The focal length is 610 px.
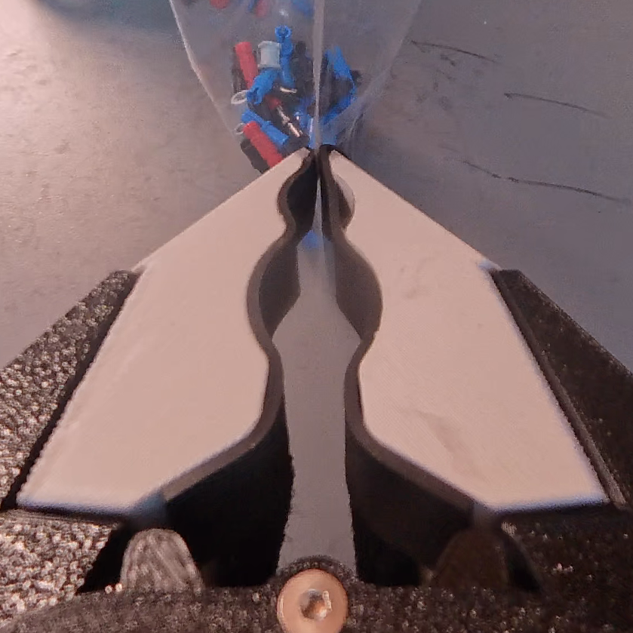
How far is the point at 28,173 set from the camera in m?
0.194

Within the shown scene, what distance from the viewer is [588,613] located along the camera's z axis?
6.0 centimetres

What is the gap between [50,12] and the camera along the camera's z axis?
0.705 feet

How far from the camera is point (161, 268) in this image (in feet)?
0.321

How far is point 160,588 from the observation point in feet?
0.202

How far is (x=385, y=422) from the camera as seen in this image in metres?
0.076

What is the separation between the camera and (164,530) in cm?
6.7
